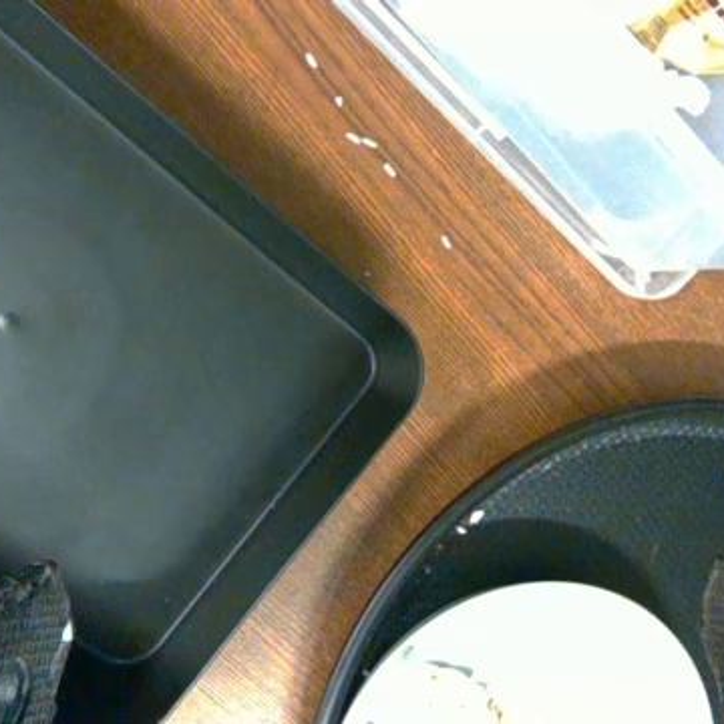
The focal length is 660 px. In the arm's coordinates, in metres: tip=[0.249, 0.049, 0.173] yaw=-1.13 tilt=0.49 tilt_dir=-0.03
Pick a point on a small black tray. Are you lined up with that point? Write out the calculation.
Small black tray: at (79, 379)
Going straight down, the gripper lands at: (287, 433)
Gap right in the picture ≈ -0.080 m
Gap up in the picture ≈ 0.023 m
Picture right, in the arm's axes = (cos(yaw), sin(yaw)) = (cos(-1.13), sin(-1.13)) = (0.427, -0.904)
Picture up, in the arm's axes = (-sin(yaw), cos(yaw)) = (0.904, 0.427)
Move = gap right × picture right + gap up × picture up = -0.080 × (0.427, -0.904) + 0.023 × (0.904, 0.427) = (-0.013, 0.082) m
Target = tip + move = (0.249, 0.049) + (-0.013, 0.082) = (0.236, 0.131) m
Length of the move = √((-0.013)² + 0.082²) = 0.083 m
Lined up (within 0.02 m)? 0.083 ≥ 0.02, so no
